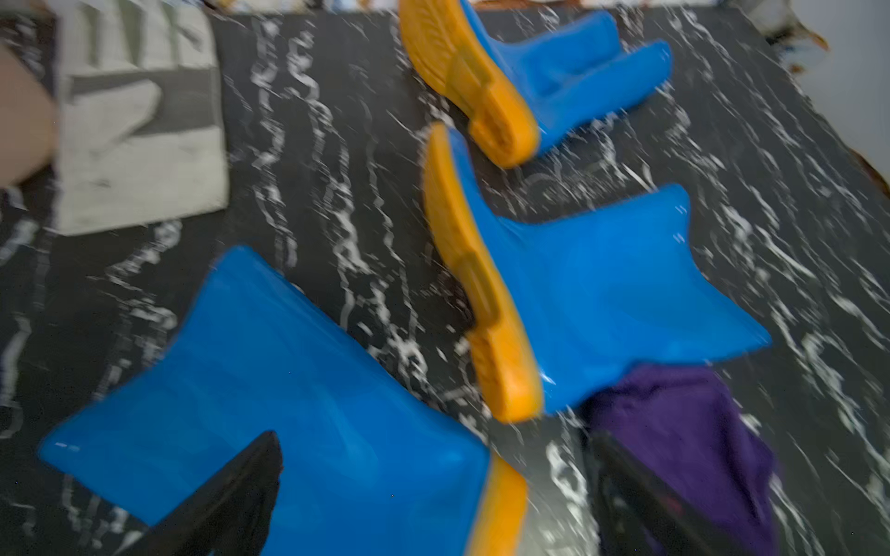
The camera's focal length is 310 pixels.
For alignment with the purple cloth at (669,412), would you move the gripper left or right? Reply in plain English.
Answer:
From what I can see, right.
Question for the scene: gripper goes 30 cm ahead in its facing direction — is the purple cloth still beyond it? Answer yes or no.
Answer:
No.
